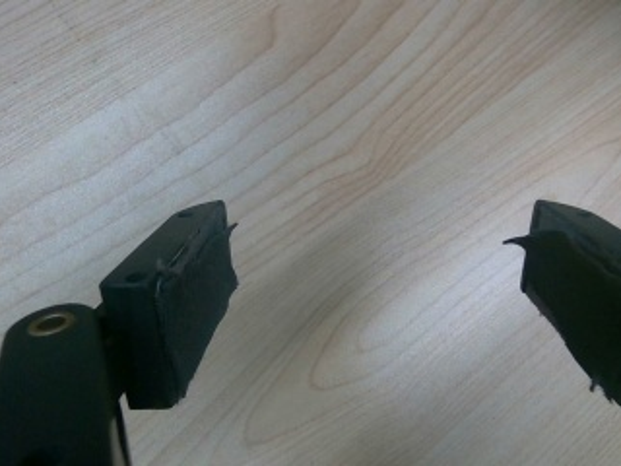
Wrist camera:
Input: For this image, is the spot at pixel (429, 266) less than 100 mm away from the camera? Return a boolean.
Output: False
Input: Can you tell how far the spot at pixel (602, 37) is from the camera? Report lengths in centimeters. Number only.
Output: 18
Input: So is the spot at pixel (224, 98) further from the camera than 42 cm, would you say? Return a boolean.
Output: False
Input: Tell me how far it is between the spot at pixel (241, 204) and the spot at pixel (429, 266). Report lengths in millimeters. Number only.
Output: 77
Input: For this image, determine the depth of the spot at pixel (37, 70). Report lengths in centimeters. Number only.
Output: 17
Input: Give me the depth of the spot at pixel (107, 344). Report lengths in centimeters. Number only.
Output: 7
